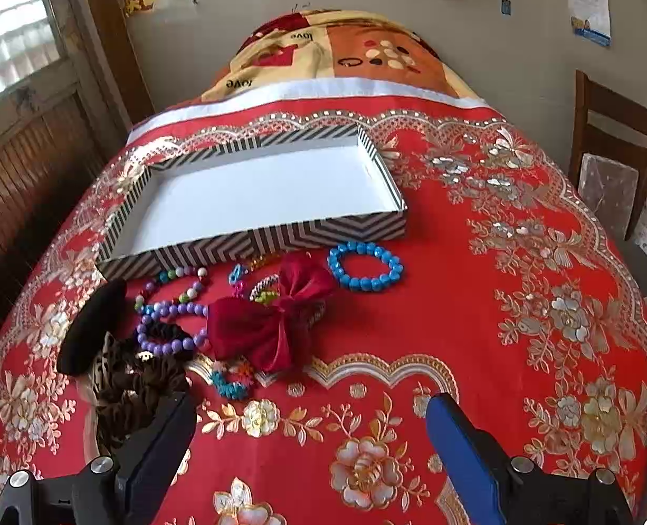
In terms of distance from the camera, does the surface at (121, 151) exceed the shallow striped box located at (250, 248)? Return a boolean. True
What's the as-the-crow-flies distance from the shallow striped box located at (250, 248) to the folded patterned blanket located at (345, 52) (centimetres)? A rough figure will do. 56 centimetres.
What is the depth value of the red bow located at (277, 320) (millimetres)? 234 millimetres.
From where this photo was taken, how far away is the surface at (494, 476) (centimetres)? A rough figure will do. 6 centimetres.
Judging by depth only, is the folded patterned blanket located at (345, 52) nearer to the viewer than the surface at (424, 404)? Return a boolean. False
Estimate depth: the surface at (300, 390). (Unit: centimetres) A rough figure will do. 22 centimetres.
